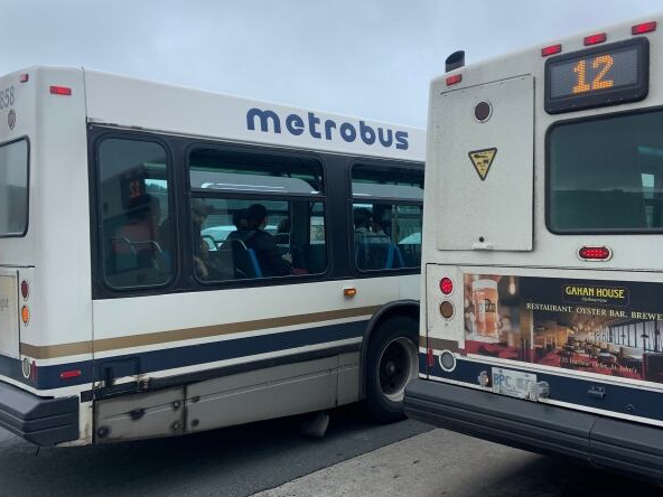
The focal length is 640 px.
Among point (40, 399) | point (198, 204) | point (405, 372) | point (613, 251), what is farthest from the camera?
point (405, 372)

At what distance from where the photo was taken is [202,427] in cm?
473

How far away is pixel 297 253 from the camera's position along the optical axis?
17.9ft

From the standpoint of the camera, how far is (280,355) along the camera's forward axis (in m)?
5.16

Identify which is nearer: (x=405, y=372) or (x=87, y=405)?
(x=87, y=405)

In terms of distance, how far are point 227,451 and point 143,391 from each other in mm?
1343

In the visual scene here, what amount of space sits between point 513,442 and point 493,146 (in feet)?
5.94

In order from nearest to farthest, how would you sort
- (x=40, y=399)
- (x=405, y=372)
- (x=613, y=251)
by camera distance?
(x=613, y=251)
(x=40, y=399)
(x=405, y=372)

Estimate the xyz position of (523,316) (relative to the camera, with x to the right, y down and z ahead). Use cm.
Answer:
(116, 41, 381)

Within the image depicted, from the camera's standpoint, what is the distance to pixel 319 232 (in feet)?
18.5

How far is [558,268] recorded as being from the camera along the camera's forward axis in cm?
366

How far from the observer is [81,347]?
4187 mm

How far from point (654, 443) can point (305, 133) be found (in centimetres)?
364

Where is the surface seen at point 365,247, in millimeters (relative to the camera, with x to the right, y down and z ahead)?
(321, -5, 5984)

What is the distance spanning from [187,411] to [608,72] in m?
3.54

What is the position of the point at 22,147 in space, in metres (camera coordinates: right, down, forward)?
(-2.02, -0.66, 4.35)

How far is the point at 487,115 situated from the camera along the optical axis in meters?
4.04

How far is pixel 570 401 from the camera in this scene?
359 cm

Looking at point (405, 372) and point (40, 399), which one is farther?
point (405, 372)

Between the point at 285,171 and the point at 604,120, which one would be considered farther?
the point at 285,171

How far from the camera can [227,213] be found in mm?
5020

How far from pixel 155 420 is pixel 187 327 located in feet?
2.19

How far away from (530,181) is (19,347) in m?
3.46
